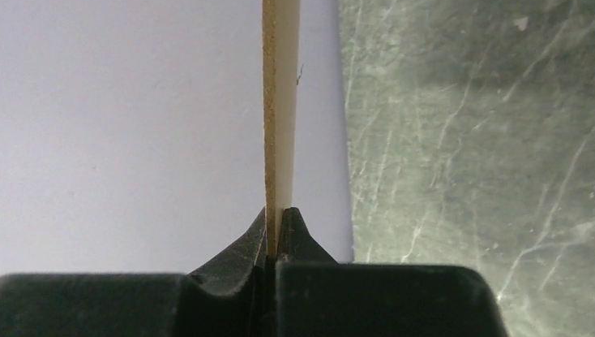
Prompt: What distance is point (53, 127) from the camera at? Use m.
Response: 0.49 m.

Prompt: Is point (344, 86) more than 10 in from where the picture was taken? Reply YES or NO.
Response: YES.

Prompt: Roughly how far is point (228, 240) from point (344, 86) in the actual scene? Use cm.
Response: 34 cm.

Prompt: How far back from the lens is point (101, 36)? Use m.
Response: 0.48 m.

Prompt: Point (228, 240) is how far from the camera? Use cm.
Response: 63 cm.

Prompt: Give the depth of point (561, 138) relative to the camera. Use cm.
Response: 29 cm.

